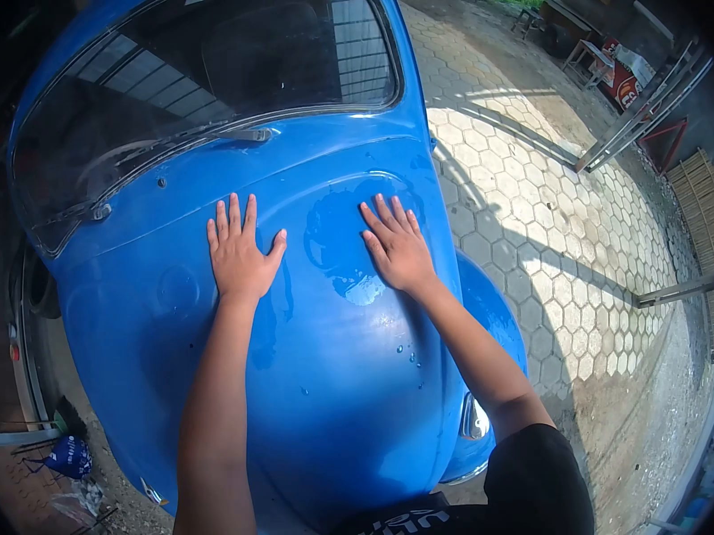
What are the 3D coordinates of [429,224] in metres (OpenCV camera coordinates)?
(0.144, -0.086, 0.526)

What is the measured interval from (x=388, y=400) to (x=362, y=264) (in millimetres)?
253

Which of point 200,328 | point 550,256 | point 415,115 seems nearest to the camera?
point 200,328

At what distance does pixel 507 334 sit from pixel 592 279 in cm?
164.9

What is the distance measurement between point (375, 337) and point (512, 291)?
1319 millimetres

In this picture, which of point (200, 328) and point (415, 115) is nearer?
point (200, 328)

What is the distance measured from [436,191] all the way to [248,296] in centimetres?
43.2

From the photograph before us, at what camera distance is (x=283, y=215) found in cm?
45.8

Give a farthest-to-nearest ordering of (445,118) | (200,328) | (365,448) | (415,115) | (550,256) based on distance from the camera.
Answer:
1. (445,118)
2. (550,256)
3. (415,115)
4. (365,448)
5. (200,328)

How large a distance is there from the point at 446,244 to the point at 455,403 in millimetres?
346

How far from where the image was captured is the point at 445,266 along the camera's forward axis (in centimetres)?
52.5

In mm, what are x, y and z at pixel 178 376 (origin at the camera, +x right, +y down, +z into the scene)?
(-314, 189, 378)

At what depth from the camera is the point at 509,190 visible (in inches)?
63.80

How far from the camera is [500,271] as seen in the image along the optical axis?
1.468 metres

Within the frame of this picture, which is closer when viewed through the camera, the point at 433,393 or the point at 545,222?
the point at 433,393

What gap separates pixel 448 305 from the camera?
0.417 m

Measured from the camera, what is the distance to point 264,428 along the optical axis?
0.402 metres

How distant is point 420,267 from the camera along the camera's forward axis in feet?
1.489

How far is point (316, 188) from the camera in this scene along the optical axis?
0.477 meters

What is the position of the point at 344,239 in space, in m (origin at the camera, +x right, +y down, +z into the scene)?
(-0.021, -0.048, 0.472)

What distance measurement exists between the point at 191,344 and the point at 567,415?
214.9 cm

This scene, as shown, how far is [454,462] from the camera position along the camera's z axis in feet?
2.008

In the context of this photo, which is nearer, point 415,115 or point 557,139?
point 415,115
